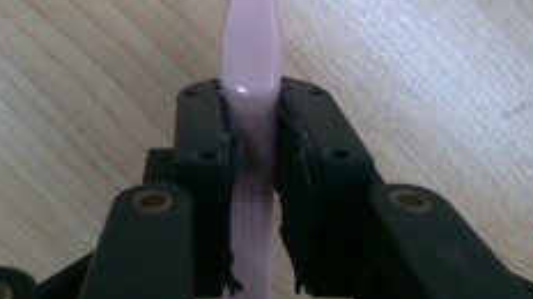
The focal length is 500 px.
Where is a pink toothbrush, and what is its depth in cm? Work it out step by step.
Pixel: (251, 24)
Edge pixels: (223, 91), (278, 92)
Apparent size = sqrt((278 - 223)^2 + (92 - 91)^2) = 55 px
True size: about 1.1 cm
Depth = focal length * true size / apparent size = 500 * 1.1 / 55 = 10.0 cm
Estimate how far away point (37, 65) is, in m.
0.155
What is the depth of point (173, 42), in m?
0.151
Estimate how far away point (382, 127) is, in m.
0.147
